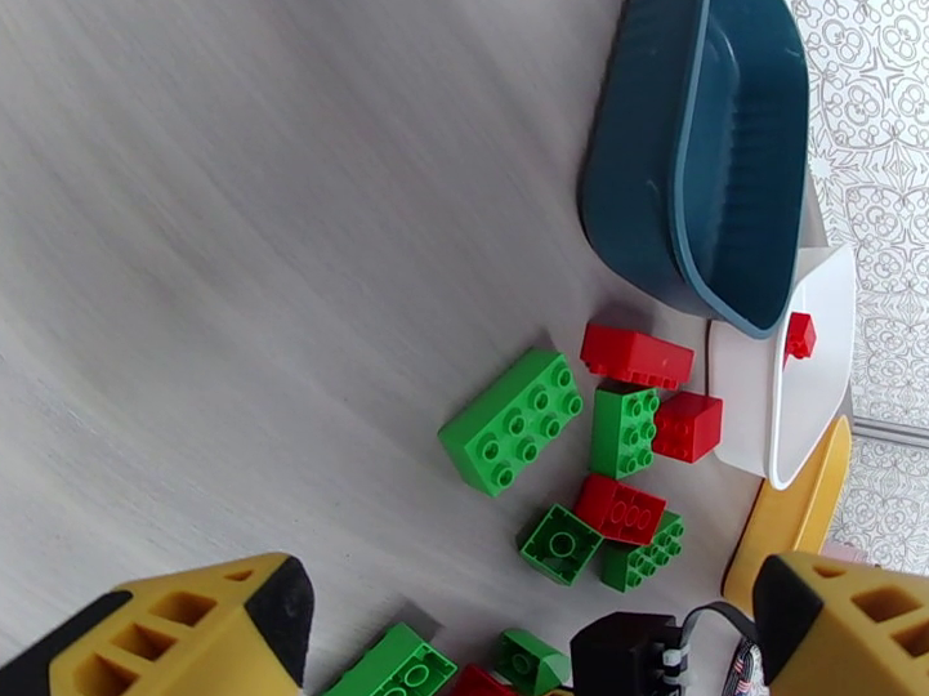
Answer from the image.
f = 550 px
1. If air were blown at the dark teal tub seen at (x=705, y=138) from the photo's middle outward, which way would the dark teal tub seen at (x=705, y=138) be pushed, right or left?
Right.
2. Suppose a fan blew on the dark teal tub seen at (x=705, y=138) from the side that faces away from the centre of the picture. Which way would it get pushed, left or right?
Left.
